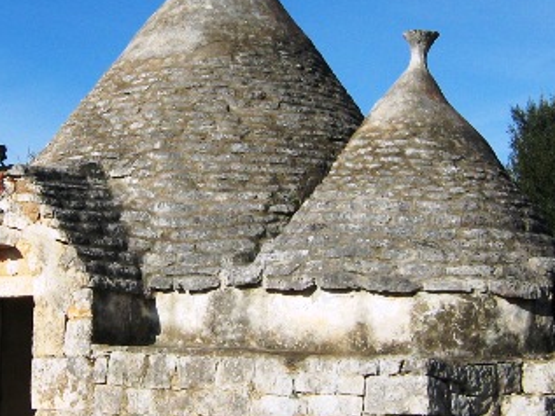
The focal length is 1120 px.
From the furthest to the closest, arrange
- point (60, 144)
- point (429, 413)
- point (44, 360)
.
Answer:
point (60, 144) > point (44, 360) > point (429, 413)

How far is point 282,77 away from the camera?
36.5ft

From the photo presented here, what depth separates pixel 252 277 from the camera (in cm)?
894

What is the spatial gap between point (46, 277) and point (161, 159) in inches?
65.1

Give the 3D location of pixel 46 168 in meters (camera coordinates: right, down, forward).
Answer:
(-2.03, -0.35, 9.73)

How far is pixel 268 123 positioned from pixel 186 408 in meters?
3.24

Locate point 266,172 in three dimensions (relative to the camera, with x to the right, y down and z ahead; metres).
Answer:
(-0.10, -0.32, 10.18)

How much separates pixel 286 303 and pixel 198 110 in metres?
2.55

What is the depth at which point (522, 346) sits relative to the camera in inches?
339

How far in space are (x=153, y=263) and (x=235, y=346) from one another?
1116 mm

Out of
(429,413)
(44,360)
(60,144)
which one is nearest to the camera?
(429,413)

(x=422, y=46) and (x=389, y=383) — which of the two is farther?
(x=422, y=46)

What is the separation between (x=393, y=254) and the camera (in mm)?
8765

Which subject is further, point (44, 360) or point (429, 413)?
point (44, 360)

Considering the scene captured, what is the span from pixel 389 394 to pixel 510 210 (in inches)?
93.1

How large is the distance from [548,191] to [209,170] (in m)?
18.7

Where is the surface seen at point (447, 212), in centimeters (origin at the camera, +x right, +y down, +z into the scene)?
(134, 4, 911)

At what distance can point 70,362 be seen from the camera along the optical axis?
8.99 meters

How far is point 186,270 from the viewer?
9.37 meters

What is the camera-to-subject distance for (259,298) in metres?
8.97

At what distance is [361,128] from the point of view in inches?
401

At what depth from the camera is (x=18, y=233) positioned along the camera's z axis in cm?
940

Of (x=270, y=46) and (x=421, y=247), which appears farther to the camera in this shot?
(x=270, y=46)
